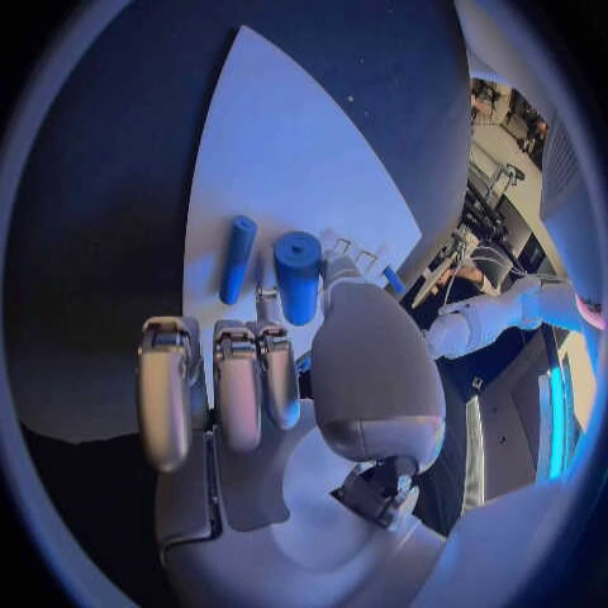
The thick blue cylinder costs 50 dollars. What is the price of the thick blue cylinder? 50 dollars
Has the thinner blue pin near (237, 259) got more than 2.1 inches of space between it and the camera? Yes.
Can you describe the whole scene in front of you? Your robotic hand is reaching over a pale, pointed work surface with blue objects on it, including a thick cylinder and a slimmer one. The surroundings on the left are dark, while a white robotic arm and cluttered equipment show on the right. The wide-angle view is round with dark corners.
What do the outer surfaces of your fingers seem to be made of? They seem to be made of smooth metal or metallic-looking plastic.
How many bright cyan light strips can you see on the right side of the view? There is one bright cyan light strip.
